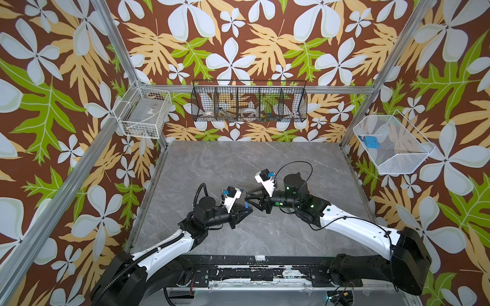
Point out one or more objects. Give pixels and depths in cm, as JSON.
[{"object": "blue object in basket", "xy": [370, 141], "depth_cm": 87.5}, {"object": "black base rail", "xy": [208, 271], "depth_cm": 76.6}, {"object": "black wire basket", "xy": [224, 101], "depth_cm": 101.7}]
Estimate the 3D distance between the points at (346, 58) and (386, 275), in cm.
85.8
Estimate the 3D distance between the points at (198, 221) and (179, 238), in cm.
9.4
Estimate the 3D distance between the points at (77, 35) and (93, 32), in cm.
9.7
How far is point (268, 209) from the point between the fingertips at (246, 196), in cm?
11.0
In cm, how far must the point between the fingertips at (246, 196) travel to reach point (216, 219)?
14.1
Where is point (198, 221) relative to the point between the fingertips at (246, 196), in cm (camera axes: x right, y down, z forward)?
-16.8, 7.5, -7.0
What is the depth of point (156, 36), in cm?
78.2
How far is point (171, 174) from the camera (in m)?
1.10
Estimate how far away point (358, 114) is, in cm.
107.2
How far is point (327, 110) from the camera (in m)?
1.07
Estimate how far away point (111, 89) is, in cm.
77.6
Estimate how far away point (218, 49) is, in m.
0.82
